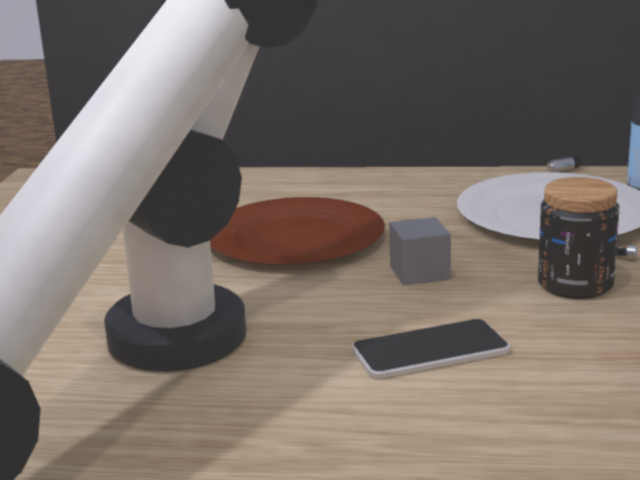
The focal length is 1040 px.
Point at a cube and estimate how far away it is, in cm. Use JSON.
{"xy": [420, 250], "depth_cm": 116.8}
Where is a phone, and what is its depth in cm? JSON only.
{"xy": [429, 348], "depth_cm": 102.3}
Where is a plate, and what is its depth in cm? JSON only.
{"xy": [298, 230], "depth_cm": 133.9}
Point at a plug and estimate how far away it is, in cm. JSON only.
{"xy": [563, 164], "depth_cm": 150.6}
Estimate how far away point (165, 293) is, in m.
1.015
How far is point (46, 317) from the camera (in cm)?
77.0
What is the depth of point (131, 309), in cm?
107.2
